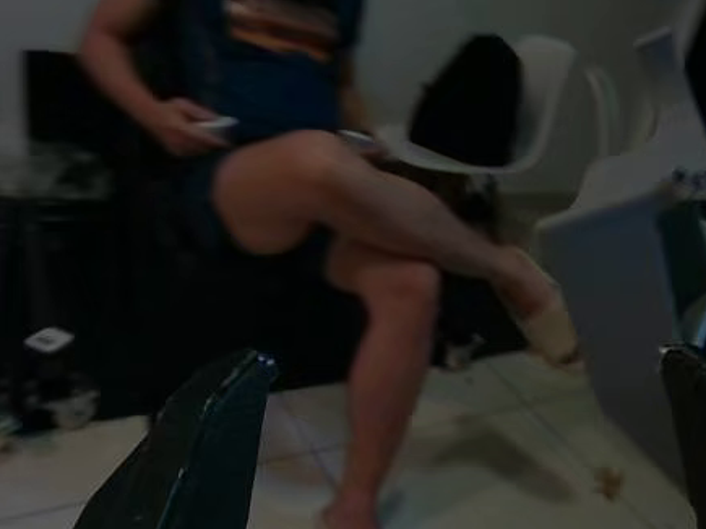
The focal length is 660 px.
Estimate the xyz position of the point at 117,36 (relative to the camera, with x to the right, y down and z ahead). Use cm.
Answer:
(-38.1, -37.1, 111.9)

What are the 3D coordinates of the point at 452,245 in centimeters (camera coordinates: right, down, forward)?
(14.0, -2.6, 91.5)

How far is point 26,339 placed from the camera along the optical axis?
1096 millimetres

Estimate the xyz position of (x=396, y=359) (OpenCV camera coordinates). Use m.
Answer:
(0.063, 0.134, 0.920)

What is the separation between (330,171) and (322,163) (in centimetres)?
1.5

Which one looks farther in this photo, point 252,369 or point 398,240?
point 398,240

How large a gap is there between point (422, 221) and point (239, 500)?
815mm

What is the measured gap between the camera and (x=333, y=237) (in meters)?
0.97

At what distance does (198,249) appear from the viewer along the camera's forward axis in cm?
106.3

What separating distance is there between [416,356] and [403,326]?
0.156 feet

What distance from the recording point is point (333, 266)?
98.3cm

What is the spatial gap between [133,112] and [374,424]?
598mm

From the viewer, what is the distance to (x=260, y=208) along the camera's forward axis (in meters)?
0.92

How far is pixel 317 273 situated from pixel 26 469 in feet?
1.73

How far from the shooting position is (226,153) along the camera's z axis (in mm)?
990

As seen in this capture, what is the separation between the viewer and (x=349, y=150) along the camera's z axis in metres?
0.88

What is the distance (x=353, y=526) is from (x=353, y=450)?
4.49 inches

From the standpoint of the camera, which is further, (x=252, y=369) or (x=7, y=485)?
(x=7, y=485)

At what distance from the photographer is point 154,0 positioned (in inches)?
43.58

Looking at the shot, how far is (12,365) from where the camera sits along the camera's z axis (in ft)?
3.54
